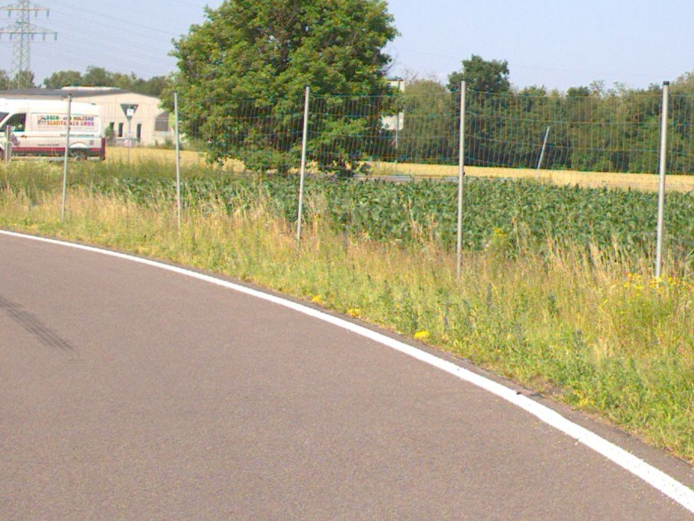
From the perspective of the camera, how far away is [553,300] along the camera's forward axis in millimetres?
20796

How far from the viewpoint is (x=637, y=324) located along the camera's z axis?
18.4 m

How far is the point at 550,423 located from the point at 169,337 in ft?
20.6

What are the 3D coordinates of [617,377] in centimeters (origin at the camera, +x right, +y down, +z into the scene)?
(161, 69, 1550)

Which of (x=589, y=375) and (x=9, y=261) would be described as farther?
(x=9, y=261)

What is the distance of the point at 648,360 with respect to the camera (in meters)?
16.9

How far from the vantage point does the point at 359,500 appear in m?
11.3

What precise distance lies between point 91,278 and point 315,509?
15795 millimetres

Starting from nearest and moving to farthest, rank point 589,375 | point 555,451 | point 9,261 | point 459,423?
1. point 555,451
2. point 459,423
3. point 589,375
4. point 9,261

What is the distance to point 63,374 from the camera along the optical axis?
17140 millimetres

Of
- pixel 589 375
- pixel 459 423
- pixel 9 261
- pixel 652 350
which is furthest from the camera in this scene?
pixel 9 261

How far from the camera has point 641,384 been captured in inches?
596

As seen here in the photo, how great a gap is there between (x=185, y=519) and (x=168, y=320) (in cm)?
1053

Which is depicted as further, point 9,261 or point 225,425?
point 9,261

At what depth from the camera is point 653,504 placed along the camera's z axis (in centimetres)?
1104

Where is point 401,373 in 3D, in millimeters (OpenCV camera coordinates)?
(352, 733, 17024)

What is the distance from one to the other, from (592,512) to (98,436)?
375 centimetres

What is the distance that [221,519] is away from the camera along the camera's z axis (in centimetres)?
1091

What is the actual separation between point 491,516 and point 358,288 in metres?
12.7

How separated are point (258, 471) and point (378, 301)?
31.2ft

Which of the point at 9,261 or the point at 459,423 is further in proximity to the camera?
the point at 9,261

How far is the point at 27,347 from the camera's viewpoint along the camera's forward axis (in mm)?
19088

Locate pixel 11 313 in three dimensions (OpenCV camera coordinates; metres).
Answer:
(-2.82, 0.44, 22.22)
